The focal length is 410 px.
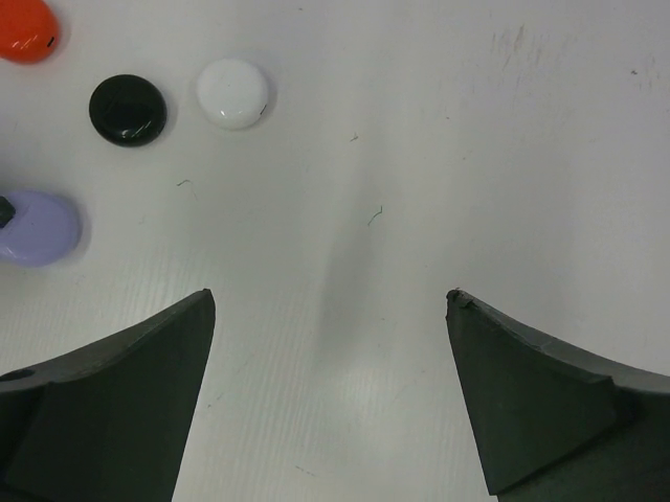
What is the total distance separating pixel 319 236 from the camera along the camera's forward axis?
28.4 cm

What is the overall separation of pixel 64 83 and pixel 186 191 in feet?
0.39

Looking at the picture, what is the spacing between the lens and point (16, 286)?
10.49 inches

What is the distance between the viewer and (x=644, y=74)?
1.035 feet

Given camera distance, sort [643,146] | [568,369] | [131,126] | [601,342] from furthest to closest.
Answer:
[643,146], [601,342], [131,126], [568,369]

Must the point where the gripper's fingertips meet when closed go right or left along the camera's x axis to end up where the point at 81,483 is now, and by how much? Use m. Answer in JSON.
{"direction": "left", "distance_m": 0.045}

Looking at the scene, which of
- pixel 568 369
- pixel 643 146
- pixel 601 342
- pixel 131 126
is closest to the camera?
pixel 568 369

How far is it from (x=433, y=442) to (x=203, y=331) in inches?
7.97

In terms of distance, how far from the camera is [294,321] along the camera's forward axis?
10.87 inches

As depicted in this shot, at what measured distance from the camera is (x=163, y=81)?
0.950 feet

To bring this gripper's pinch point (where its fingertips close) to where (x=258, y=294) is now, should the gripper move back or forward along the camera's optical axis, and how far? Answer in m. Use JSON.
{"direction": "forward", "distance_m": 0.127}

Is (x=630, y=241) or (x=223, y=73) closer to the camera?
(x=223, y=73)

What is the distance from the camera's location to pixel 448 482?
27.0 cm

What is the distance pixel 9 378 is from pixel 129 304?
0.21 meters

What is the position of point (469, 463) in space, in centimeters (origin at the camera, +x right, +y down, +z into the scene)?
(9.1, 14.2, 27.3)

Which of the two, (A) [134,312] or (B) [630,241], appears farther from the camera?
(B) [630,241]

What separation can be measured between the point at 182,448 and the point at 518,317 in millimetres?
242

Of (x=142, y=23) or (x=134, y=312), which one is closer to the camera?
(x=134, y=312)

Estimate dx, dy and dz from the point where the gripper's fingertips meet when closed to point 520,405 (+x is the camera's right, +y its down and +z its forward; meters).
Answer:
(0.044, 0.018, -0.058)

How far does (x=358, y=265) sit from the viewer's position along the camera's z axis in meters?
0.28

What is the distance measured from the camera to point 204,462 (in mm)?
262

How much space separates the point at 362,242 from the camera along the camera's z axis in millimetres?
285

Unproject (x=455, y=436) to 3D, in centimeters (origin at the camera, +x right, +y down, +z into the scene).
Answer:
(8.2, 12.5, 27.4)

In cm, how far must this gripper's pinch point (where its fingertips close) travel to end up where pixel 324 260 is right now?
13.3

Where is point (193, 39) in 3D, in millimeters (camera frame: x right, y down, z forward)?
(-103, -155, 294)

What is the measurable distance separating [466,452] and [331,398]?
0.322ft

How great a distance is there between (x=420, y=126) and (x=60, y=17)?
27.0 centimetres
